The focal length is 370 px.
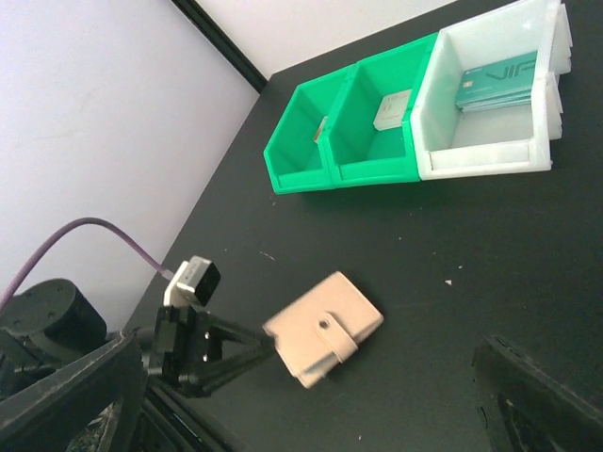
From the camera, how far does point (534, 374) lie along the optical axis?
0.070 meters

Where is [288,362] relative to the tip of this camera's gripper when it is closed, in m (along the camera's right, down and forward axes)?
(-0.012, 0.100, 0.268)

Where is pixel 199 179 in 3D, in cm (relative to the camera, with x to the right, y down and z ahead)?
(-23.7, -11.5, 88.9)

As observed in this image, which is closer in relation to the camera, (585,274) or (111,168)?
(585,274)

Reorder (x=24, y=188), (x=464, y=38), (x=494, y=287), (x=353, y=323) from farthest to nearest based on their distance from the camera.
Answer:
(x=24, y=188), (x=464, y=38), (x=353, y=323), (x=494, y=287)

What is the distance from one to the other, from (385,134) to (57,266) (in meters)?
0.650

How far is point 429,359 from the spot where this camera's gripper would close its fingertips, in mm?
266

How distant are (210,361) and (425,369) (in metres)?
0.195

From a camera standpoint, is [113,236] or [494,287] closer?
[494,287]

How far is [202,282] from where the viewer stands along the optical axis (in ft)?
1.279

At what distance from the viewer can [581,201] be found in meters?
0.309

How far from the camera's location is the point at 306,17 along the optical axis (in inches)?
29.96

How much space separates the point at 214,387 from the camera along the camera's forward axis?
13.87 inches

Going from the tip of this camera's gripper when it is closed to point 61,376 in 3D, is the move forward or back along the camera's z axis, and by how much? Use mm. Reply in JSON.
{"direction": "back", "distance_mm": 27}

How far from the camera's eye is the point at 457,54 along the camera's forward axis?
0.440 metres

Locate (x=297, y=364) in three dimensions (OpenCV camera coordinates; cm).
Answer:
(0.0, 13.4, 35.8)

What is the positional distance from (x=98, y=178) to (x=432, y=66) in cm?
65.1

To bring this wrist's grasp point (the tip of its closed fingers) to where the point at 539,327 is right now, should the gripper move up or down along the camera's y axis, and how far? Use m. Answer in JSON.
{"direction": "down", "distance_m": 0.044}

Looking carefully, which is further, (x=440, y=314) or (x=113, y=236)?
(x=113, y=236)

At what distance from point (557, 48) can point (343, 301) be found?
0.329m

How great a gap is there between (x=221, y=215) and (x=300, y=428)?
0.434 meters

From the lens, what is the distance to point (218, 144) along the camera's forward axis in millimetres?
918

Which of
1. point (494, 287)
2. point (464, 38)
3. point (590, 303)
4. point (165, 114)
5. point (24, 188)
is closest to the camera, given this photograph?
point (590, 303)

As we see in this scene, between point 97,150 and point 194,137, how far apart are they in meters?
0.218

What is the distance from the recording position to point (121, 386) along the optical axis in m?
0.083

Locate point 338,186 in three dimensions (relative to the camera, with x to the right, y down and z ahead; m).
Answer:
(0.053, -0.052, 0.481)

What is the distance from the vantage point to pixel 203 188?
898mm
